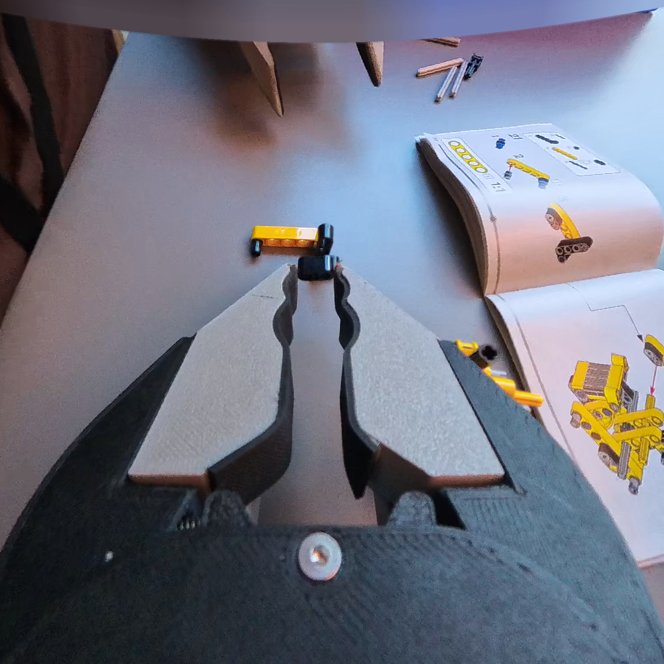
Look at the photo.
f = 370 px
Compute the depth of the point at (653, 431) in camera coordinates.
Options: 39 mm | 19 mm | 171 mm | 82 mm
171 mm
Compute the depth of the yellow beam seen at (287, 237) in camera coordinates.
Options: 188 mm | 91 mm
188 mm
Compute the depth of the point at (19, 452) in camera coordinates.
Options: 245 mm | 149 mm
149 mm
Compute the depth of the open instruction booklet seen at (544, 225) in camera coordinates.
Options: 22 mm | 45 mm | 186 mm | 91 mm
186 mm
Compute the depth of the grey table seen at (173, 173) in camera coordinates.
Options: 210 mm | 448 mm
210 mm
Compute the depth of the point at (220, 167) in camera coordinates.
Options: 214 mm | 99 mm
214 mm
